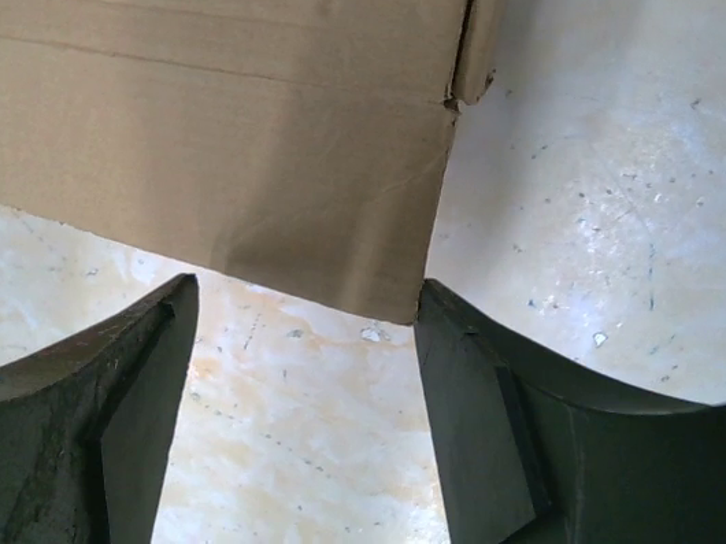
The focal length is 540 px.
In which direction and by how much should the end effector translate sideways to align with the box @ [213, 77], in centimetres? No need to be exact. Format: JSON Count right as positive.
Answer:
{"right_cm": -2}
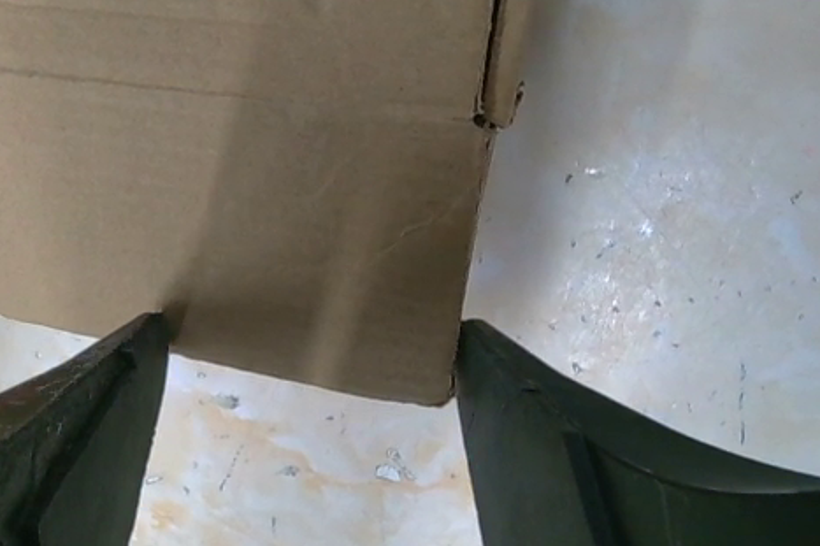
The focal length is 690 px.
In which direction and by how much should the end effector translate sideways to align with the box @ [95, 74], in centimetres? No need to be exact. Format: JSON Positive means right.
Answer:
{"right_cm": -4}
